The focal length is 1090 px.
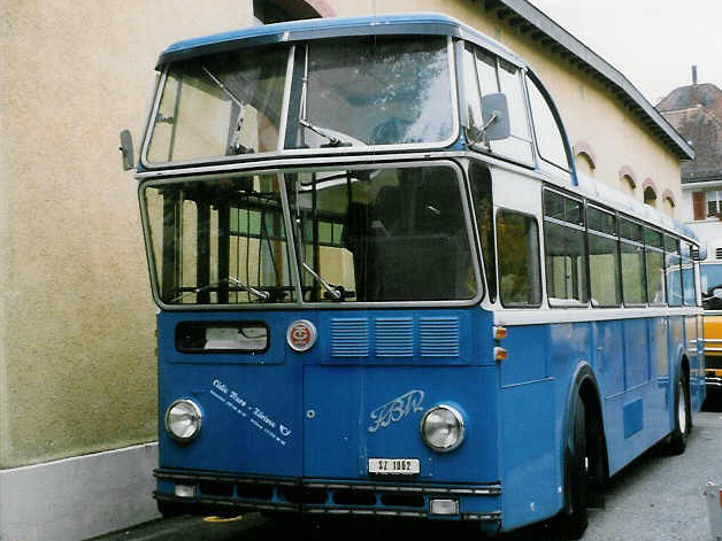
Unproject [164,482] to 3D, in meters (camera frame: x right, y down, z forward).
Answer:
(-1.24, 1.35, 6.84)

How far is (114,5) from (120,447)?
355 cm

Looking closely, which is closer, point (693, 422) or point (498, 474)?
point (498, 474)

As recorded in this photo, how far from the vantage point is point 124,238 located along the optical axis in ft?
28.4

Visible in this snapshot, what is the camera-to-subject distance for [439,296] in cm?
633

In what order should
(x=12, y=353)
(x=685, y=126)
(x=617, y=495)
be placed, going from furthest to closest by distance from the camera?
(x=685, y=126), (x=617, y=495), (x=12, y=353)

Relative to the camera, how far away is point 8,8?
7.46 meters

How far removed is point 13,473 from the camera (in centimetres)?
717

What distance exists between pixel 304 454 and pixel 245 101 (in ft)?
7.18

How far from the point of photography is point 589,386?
8.37 metres

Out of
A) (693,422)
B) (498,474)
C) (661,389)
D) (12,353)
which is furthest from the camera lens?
(693,422)

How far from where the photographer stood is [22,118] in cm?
755

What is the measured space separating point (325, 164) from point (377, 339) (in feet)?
3.53

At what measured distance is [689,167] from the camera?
51518 millimetres

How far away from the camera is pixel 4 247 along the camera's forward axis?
730cm

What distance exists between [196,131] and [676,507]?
17.1 feet

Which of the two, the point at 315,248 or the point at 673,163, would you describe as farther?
the point at 673,163

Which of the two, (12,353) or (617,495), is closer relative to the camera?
(12,353)

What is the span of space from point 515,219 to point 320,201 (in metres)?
1.23

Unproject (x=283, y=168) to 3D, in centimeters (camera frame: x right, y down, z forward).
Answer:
(-46, -61, 645)

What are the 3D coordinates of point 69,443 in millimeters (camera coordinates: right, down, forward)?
(-2126, 1268, 7840)

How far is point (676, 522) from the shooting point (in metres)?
8.56

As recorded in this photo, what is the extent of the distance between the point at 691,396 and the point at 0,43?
959 cm
